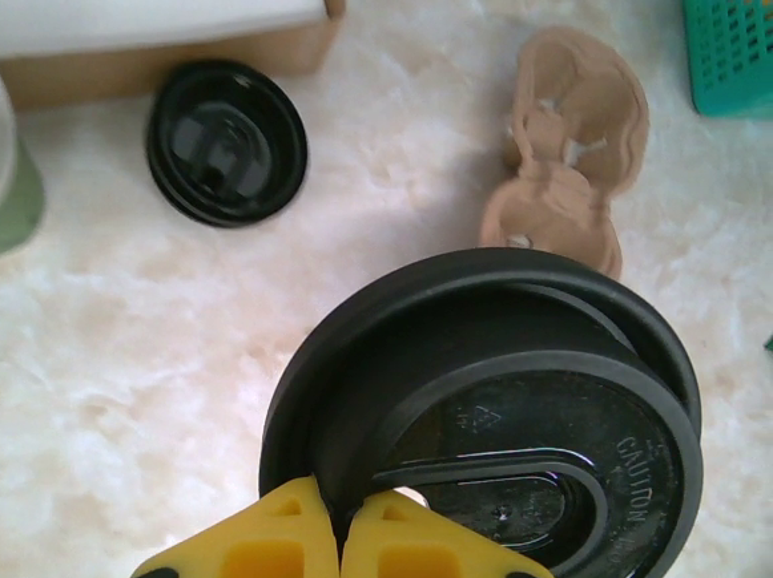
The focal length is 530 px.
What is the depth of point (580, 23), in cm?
40.0
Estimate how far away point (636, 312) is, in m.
0.09
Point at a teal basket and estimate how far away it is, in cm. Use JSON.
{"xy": [729, 32], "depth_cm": 38.6}
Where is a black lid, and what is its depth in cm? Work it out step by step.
Location: (228, 153)
Endpoints: (226, 61), (226, 226)
Span in pixels = 226 - 61 = 165 px
Actual span ≈ 8.9 cm
Distance from the camera = focal length × actual span / span in pixels = 530 × 8.9 / 165 = 28.6 cm
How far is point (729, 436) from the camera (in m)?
0.42
